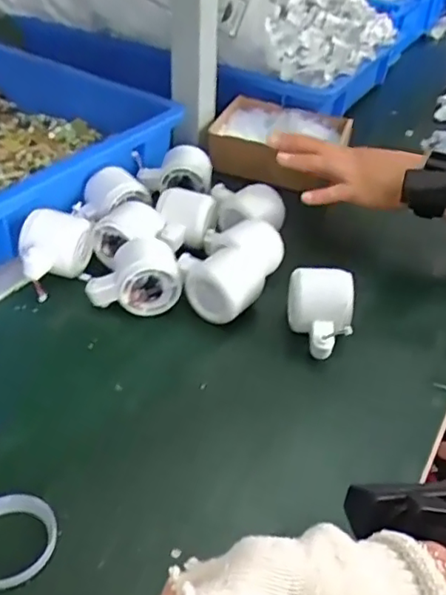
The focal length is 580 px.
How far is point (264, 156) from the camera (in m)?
0.743
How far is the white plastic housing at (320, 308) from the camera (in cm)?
51.2
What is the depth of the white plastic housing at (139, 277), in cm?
54.1
